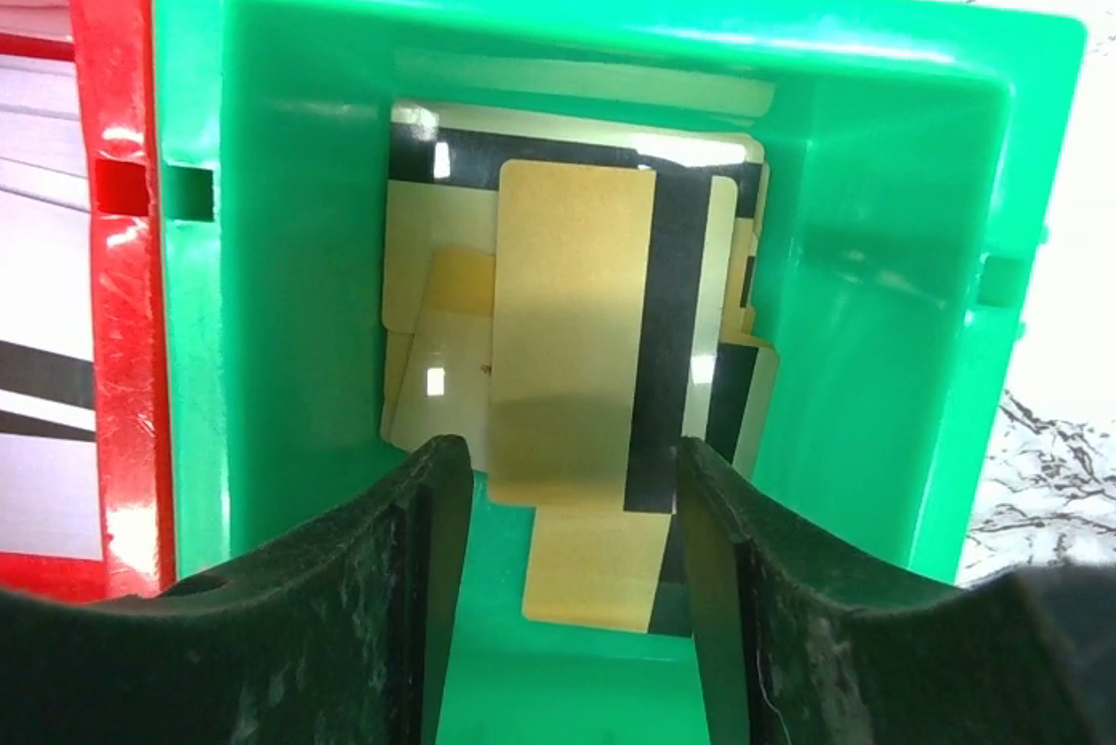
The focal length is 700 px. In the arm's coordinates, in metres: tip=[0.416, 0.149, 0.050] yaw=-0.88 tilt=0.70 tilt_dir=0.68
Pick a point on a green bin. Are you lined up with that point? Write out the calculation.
Green bin: at (908, 112)
Spot straight below the gripper: (572, 427)
Offset right in the image ≈ 0.058 m
Offset up in the image ≈ 0.067 m
Image right, in the arm's axes = (cos(yaw), sin(yaw)) = (cos(-0.88), sin(-0.88)) = (0.637, -0.771)
Image up, in the arm's axes = (-sin(yaw), cos(yaw)) = (0.771, 0.637)
Move = offset right · image right + offset up · image up = 0.058 · (0.637, -0.771) + 0.067 · (0.771, 0.637) = (0.089, -0.002) m
New position = tip + move = (0.416, 0.149) + (0.089, -0.002) = (0.505, 0.147) m
Distance to move = √(0.089² + (-0.002)²) = 0.089 m
Lined up (within 0.02 m)? 0.089 ≥ 0.02, so no
